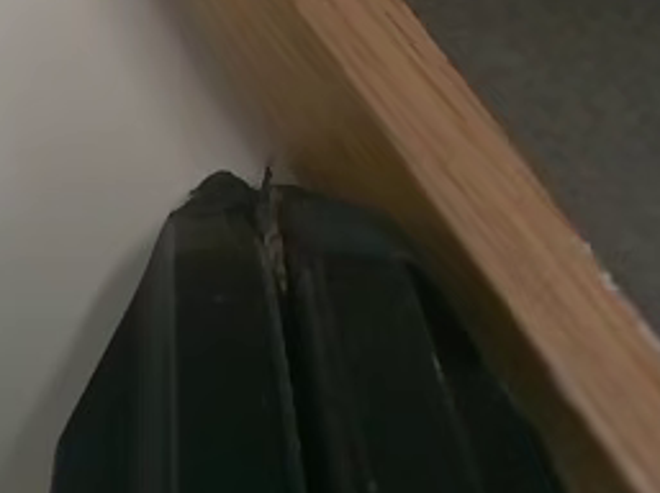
- distance to the spot at x=396, y=188 minus distance to the spot at x=250, y=440 (m): 0.023
- the spot at x=389, y=335-the spot at x=232, y=127 closer to camera: spot at x=389, y=335
- distance camera to the spot at x=283, y=373 (m): 0.067
- the spot at x=463, y=137 distance to camera (m): 0.086
- the spot at x=597, y=311 camera range (m): 0.083
